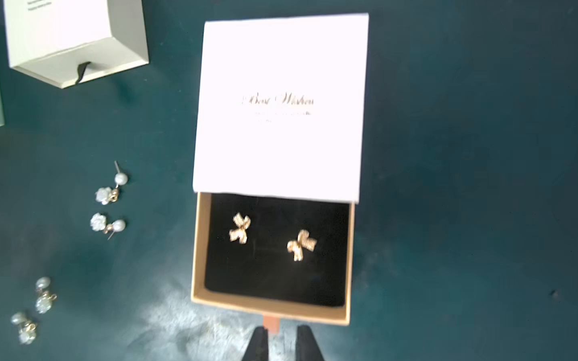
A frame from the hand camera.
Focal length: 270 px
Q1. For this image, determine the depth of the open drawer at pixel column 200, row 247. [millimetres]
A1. 161 millimetres.

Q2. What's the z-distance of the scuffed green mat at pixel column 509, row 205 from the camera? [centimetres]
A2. 17.0 centimetres.

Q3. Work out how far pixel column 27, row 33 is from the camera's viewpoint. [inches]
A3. 7.0 inches.

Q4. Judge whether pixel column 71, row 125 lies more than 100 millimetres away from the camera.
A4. Yes.

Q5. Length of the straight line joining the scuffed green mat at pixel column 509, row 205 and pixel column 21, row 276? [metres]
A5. 0.357 metres.

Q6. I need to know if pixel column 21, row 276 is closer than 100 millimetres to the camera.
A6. No.

